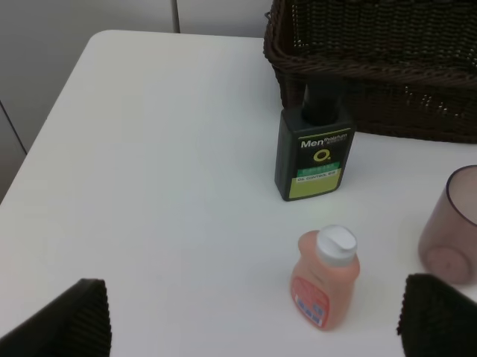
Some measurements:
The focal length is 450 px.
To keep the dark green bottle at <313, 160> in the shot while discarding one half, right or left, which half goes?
left
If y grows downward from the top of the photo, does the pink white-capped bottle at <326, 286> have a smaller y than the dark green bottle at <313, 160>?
no
